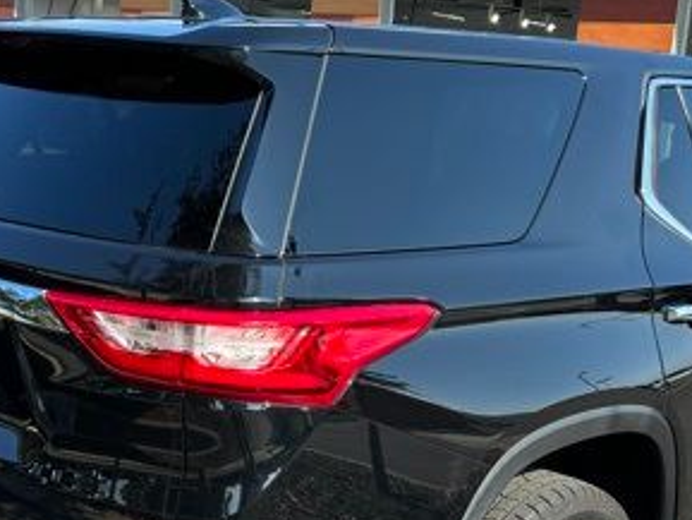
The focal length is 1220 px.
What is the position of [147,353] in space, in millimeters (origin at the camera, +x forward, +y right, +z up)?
(2326, -378, -179)

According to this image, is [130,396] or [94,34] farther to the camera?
[94,34]

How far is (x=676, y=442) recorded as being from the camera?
3194 millimetres

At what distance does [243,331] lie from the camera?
2.30 metres

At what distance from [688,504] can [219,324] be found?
1.68 meters

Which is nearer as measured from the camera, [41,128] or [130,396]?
[130,396]

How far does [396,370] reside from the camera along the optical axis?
8.09ft

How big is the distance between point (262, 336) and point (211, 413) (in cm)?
17

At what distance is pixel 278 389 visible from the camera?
2.32 meters

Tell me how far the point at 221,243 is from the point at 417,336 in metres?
0.46

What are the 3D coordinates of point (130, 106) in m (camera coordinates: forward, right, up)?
(2.67, -0.46, 0.33)

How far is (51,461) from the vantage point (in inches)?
97.0

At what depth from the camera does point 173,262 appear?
2353 mm

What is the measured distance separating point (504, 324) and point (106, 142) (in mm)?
948

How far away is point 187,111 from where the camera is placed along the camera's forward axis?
256cm

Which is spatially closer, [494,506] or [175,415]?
[175,415]

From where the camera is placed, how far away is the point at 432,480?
2.52m

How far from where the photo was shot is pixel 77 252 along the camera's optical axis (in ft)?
8.05

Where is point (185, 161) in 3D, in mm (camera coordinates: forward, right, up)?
(2490, -323, 196)

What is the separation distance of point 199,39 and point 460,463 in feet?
3.40

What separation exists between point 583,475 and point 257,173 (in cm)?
128
